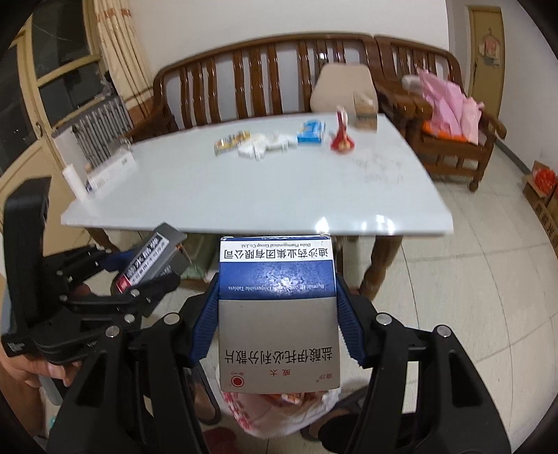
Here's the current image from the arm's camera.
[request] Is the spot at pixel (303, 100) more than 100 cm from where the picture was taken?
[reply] yes
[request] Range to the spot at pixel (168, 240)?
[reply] The camera is 17.8 cm from the spot at pixel (168, 240).
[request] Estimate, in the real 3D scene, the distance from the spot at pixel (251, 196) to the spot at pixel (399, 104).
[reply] Around 82.4 cm.
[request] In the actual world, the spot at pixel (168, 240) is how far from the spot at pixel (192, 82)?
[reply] Best guess: 169.1 cm.
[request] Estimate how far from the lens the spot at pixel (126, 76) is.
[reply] Approximately 98.2 cm.
